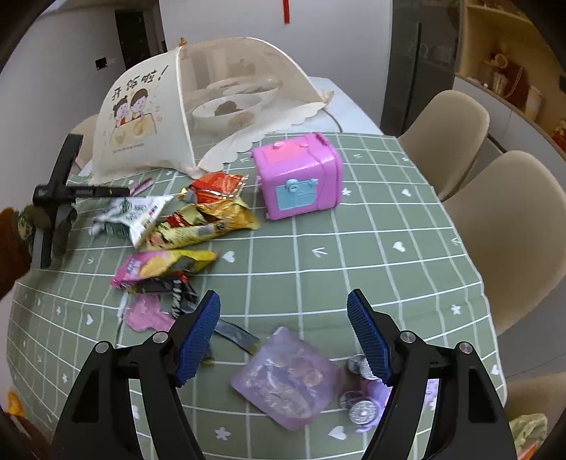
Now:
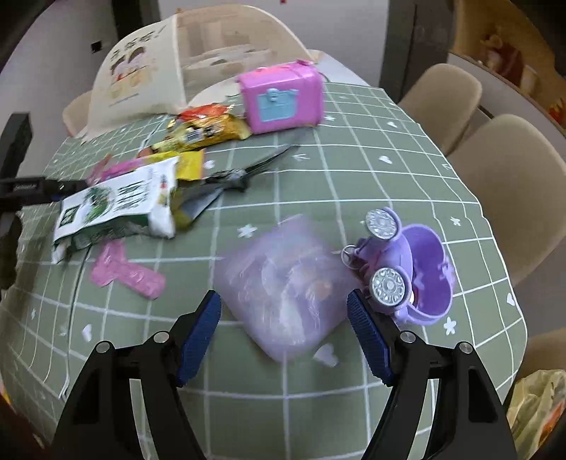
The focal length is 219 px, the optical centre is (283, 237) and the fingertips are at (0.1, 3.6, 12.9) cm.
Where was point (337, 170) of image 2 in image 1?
[354, 267]
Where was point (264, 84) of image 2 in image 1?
[282, 173]
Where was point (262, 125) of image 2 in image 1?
[281, 213]
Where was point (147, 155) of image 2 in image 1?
[160, 245]
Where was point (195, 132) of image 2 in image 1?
[206, 226]
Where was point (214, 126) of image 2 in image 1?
[226, 221]
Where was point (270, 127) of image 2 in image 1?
[289, 214]
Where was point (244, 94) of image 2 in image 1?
[262, 185]
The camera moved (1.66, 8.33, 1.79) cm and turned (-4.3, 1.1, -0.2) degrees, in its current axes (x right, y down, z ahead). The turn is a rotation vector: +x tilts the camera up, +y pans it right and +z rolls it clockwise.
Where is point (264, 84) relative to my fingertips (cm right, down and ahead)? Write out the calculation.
Same point in image 1: (282, 173)
Lens distortion: too large to triangulate
Depth by eye ≈ 18.9 cm
Right of the camera ≈ -2.1 cm
Down from the camera ≈ -16.2 cm
From the fingertips = (right, down, depth) - fingertips = (-2.1, -16.2, 18.9) - (0.1, 3.6, 12.9) = (-2.2, -19.8, 6.0) cm
If I closed now, would that point be between the fingertips? no
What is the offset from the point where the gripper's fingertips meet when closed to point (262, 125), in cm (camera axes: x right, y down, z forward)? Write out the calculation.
Same point in image 1: (281, 213)
Lens distortion: too large to triangulate
Depth by eye ≈ 23.0 cm
Right of the camera ≈ -2.5 cm
Down from the camera ≈ -13.1 cm
From the fingertips = (right, down, depth) - fingertips = (-2.5, -13.1, 23.0) - (0.1, 3.6, 12.9) = (-2.6, -16.7, 10.1) cm
If I closed now, would that point be between the fingertips? no
